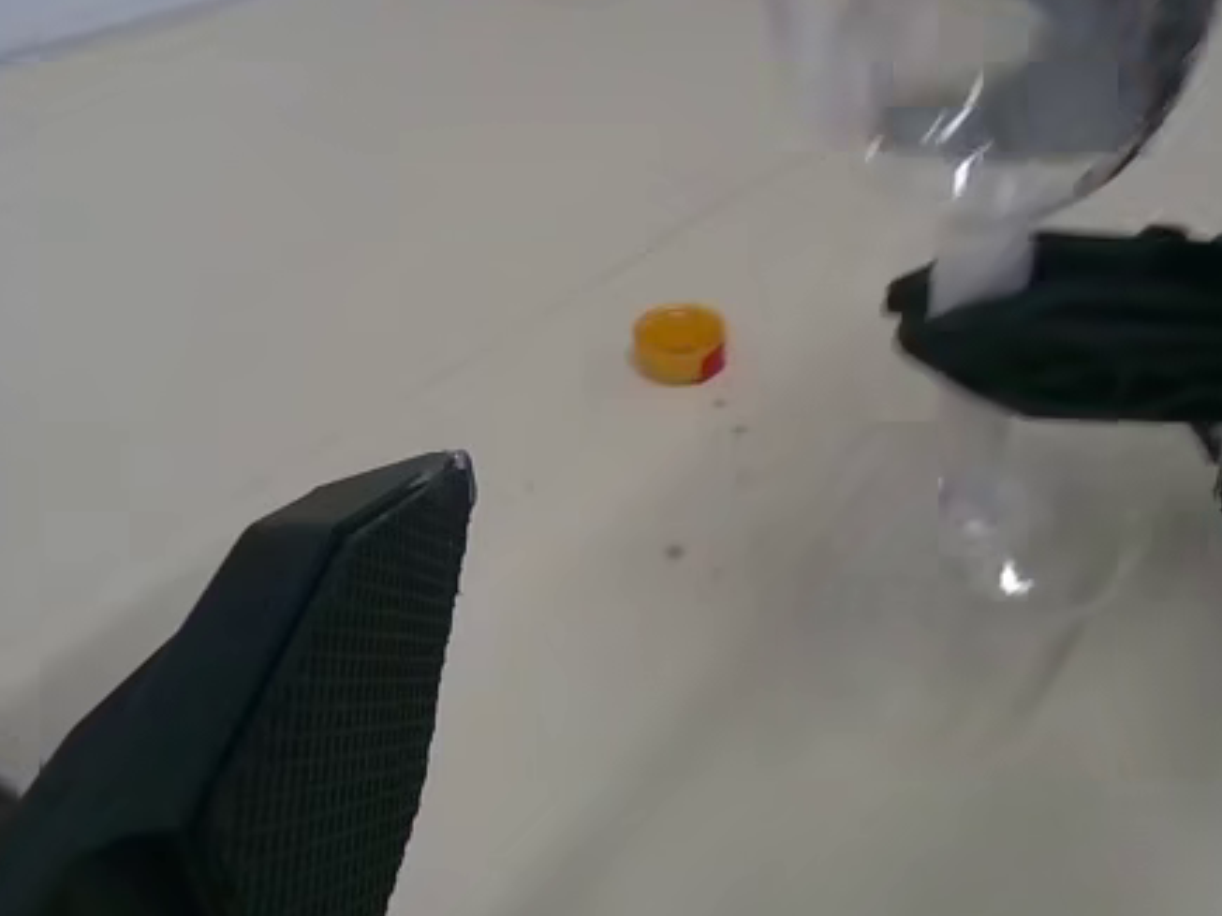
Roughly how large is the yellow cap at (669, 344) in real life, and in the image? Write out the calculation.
Real span: about 2.9 cm
Opposite edges: (633, 344), (726, 344)
Apparent span = 726 - 633 = 93 px
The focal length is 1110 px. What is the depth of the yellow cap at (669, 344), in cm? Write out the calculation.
Depth = focal length * real span / apparent span = 1110 * 2.9 / 93 = 34.6 cm
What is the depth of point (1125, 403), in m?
0.201
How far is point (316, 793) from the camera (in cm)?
6.8
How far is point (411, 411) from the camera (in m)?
0.342
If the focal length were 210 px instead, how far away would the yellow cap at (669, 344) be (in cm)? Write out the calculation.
Depth = focal length * real span / apparent span = 210 * 2.9 / 93 = 6.5 cm
